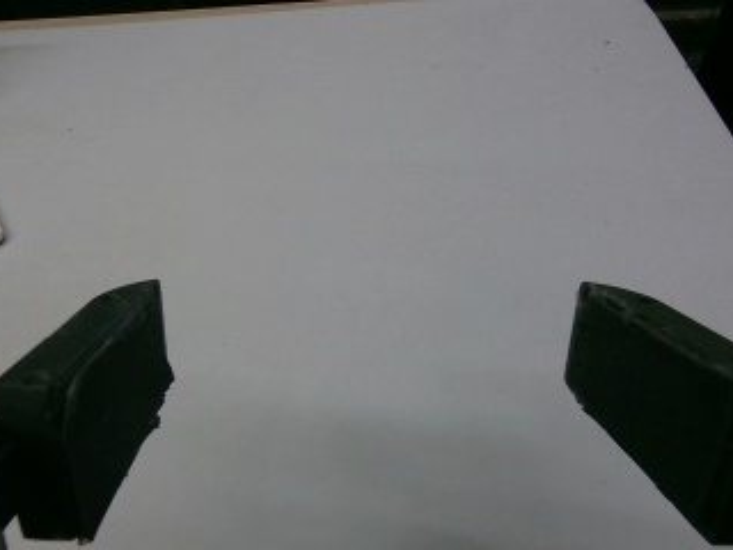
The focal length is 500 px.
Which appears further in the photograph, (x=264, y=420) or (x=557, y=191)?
(x=557, y=191)

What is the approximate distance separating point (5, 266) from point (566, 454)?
23.2 cm

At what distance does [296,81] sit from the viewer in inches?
12.43

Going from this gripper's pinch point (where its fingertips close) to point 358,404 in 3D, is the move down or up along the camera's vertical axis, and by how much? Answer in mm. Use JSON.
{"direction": "down", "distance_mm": 33}

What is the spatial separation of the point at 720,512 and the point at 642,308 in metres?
0.030

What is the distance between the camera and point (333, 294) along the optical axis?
0.186 meters

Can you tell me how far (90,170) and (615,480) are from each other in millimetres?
272

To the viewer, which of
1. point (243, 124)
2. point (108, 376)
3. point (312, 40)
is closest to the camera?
point (108, 376)

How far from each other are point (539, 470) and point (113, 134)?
284mm

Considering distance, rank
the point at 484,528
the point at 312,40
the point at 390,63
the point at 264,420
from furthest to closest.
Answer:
the point at 312,40, the point at 390,63, the point at 264,420, the point at 484,528

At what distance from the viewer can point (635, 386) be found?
8.1cm

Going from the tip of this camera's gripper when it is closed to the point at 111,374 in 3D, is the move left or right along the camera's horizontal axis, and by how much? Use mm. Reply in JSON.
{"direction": "left", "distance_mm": 35}

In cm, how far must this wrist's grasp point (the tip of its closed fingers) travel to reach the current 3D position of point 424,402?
5.5

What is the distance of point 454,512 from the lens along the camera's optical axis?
13.1 cm

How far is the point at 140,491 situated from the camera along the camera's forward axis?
0.137 meters

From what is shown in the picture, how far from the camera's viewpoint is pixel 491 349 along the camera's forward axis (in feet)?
0.543

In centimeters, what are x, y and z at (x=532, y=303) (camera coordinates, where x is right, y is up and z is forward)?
(5.7, -1.0, 17.8)

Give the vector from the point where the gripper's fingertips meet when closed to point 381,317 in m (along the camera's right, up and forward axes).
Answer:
(0.006, -0.009, 0.065)

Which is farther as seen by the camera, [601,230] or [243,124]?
[243,124]

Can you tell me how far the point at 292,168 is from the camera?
24.6cm

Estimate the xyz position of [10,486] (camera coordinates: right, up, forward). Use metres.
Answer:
(-0.045, -0.027, 0.059)

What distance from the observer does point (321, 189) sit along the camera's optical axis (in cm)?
23.2

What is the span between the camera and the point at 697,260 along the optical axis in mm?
188

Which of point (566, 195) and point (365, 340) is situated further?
point (566, 195)

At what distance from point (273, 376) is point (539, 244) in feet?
0.371

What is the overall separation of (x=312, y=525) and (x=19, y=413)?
3.60 inches

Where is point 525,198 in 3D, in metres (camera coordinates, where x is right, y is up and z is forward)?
(0.067, 0.033, 0.218)
